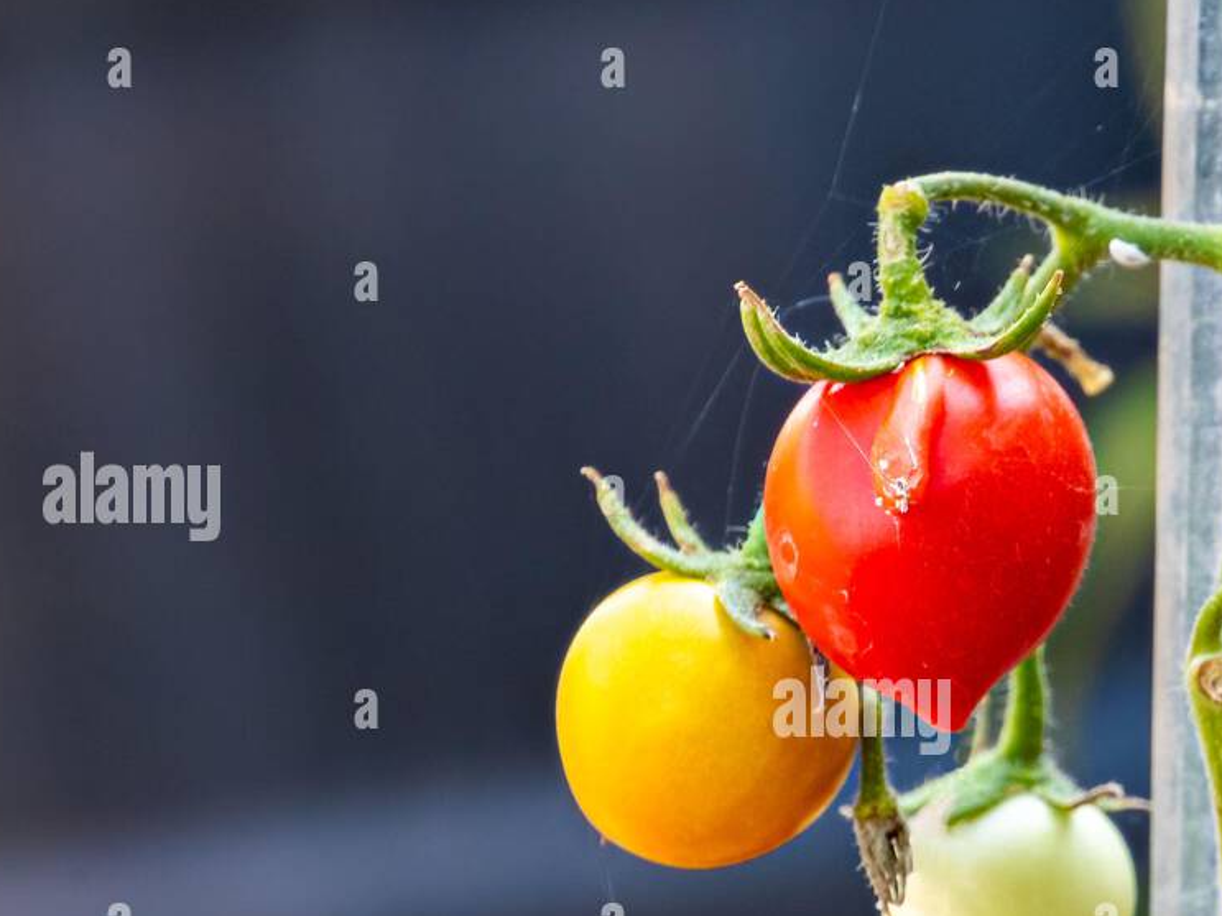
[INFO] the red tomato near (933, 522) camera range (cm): 23.7
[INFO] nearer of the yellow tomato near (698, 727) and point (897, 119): yellow tomato near (698, 727)
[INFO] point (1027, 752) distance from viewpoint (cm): 28.1
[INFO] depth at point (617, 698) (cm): 25.6
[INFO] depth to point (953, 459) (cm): 23.9
